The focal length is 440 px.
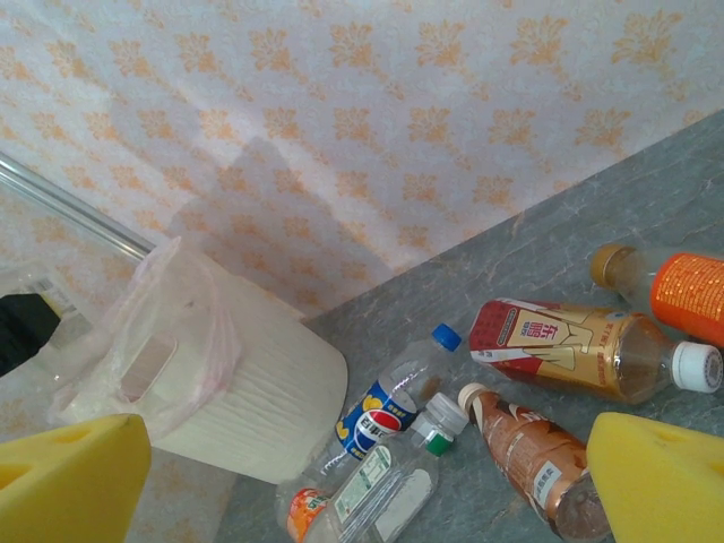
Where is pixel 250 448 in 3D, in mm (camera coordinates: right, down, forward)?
(-147, 229, 557)

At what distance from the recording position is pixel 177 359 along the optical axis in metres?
0.484

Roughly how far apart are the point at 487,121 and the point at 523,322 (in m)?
0.250

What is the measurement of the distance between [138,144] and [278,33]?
301 mm

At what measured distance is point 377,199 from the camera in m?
0.626

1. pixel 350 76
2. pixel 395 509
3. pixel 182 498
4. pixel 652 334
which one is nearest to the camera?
pixel 652 334

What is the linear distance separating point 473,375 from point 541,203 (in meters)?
0.231

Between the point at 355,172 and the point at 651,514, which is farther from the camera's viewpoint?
the point at 355,172

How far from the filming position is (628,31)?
404 millimetres

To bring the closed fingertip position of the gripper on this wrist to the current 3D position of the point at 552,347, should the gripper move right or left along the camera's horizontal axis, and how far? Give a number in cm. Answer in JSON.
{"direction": "right", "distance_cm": 14.1}

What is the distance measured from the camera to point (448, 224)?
63.2 centimetres

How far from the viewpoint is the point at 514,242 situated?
1.774 feet

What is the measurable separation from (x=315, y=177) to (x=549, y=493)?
476 millimetres

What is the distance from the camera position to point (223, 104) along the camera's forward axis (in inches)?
22.08

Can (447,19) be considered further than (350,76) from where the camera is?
No

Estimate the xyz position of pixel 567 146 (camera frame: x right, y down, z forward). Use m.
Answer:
(0.229, -0.138, 0.502)

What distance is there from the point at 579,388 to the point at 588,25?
329mm

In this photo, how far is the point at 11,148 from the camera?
71.1cm

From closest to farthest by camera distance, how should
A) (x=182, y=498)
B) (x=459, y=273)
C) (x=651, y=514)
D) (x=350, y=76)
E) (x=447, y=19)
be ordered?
(x=651, y=514) < (x=447, y=19) < (x=350, y=76) < (x=459, y=273) < (x=182, y=498)

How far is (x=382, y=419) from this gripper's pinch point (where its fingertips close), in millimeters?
396

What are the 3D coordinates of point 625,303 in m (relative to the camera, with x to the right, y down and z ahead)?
(0.225, 0.031, 0.382)

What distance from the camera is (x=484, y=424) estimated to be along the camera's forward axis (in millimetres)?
369

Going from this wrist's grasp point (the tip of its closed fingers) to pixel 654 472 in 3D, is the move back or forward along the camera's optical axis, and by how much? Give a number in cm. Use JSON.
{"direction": "back", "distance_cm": 2.0}

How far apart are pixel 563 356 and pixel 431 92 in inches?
12.48

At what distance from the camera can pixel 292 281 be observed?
0.824 meters

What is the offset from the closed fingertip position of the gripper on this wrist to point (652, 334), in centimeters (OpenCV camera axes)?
(19.4, 1.0, 20.5)

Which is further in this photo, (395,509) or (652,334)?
(395,509)
